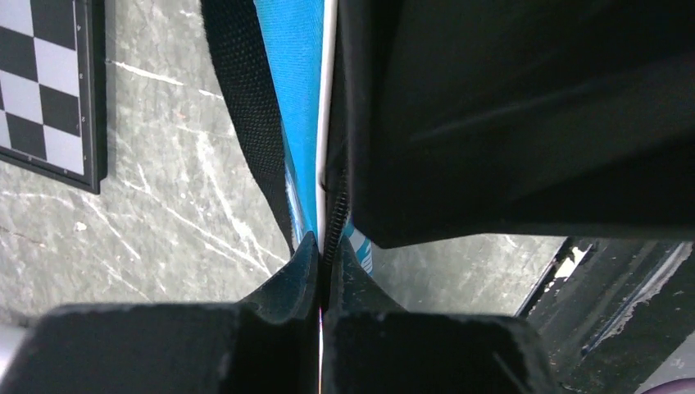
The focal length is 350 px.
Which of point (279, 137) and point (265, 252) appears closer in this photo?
point (279, 137)

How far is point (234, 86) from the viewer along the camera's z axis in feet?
0.377

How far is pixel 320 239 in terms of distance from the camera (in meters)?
0.115

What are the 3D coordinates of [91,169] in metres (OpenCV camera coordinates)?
(-0.226, -0.026, 0.310)

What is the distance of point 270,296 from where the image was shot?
0.273ft

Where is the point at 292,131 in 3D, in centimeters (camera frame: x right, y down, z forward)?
(-1.7, -2.2, 11.3)

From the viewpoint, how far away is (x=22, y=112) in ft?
0.980

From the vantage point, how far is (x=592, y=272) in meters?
0.285

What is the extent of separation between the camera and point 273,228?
1.069ft

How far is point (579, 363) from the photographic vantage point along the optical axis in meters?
0.319

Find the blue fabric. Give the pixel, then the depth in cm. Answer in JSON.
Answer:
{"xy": [299, 82], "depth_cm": 10.3}

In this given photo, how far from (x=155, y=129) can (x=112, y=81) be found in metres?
0.050

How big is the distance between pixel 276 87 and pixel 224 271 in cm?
28.9

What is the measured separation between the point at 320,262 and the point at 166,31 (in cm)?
25.3

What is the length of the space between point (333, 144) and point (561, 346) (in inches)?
13.05

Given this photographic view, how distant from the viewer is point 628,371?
0.312 metres

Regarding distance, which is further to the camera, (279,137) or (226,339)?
(279,137)

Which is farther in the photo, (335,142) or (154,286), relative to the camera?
(154,286)
